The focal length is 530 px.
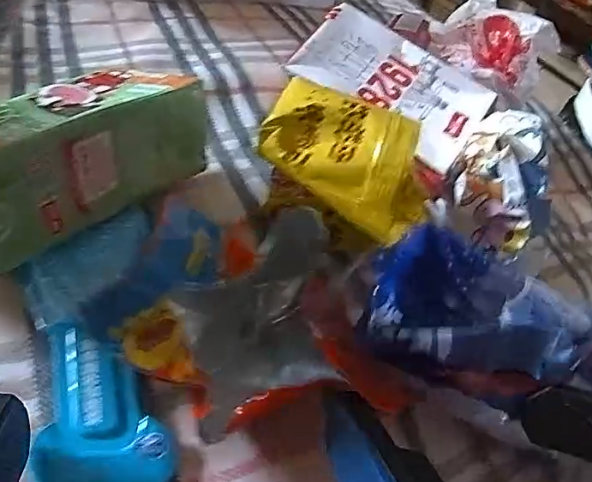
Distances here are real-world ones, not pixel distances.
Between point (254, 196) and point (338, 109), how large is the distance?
0.045m

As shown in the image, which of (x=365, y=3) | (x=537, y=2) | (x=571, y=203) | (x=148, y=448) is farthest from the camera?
(x=537, y=2)

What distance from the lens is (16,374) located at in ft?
0.408

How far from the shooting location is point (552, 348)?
0.134 m

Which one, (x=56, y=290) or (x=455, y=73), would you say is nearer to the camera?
(x=56, y=290)

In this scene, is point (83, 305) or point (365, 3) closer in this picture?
point (83, 305)

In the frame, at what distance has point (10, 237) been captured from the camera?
0.120m

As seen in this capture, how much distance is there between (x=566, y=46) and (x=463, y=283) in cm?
129.5

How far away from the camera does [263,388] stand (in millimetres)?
122

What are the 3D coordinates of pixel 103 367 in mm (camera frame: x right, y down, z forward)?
(-49, 33, 128)

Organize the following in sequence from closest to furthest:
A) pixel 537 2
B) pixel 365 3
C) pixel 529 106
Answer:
1. pixel 529 106
2. pixel 365 3
3. pixel 537 2

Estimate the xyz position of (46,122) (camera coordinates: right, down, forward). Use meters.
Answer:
(-0.066, -0.033, 0.128)

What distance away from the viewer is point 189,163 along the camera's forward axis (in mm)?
167

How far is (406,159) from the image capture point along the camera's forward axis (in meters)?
0.167

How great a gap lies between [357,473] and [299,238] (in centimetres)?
6.2

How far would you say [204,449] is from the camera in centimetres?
12.8

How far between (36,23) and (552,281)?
281mm

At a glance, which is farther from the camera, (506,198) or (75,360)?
(506,198)

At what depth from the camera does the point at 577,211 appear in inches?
11.17

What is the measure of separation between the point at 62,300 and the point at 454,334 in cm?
10.5

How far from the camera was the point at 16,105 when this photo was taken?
0.139 metres

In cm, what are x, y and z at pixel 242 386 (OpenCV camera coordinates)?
(-1.2, 3.4, 12.2)

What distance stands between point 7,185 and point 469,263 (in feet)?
0.401
